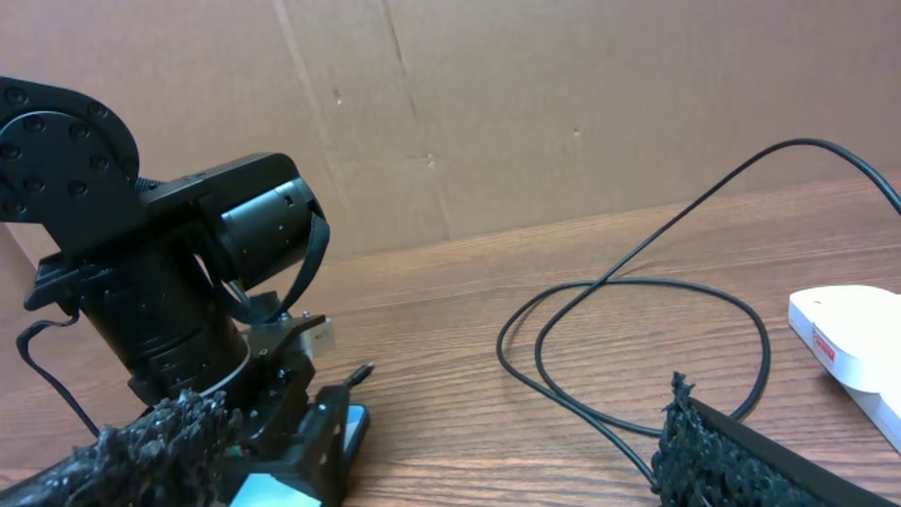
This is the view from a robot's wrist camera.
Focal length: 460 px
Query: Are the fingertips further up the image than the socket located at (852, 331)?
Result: no
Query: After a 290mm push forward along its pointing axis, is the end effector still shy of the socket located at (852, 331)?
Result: no
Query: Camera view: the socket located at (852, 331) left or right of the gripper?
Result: right
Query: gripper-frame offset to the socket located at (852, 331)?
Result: right by 231mm, down by 77mm, forward by 146mm
